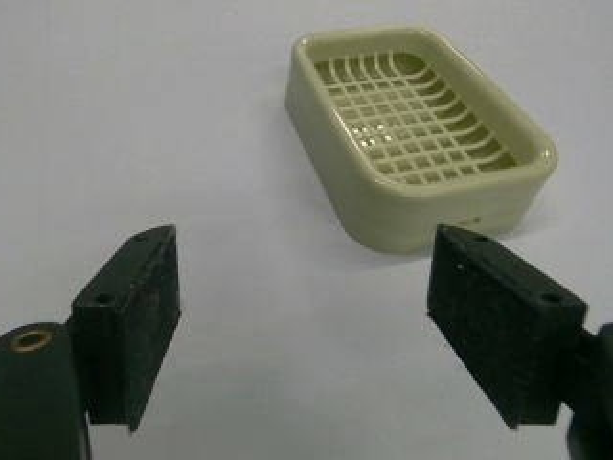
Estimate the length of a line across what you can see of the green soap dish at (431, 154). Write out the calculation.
Physical span ≈ 9.1 cm
Opposite edges: (318, 175), (499, 88)
Apparent span = √((499 − 318)² + (175 − 88)²) = 201 px
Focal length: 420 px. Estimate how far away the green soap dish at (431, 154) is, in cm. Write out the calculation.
Distance from the camera = focal length × physical span ÷ apparent span = 420 × 9.1 ÷ 201 = 19.0 cm
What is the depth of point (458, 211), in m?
0.16
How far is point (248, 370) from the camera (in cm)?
14.2
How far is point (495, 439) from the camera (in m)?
0.13
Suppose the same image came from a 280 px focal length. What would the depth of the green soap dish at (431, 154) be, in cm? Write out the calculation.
Distance from the camera = focal length × physical span ÷ apparent span = 280 × 9.1 ÷ 201 = 12.7 cm
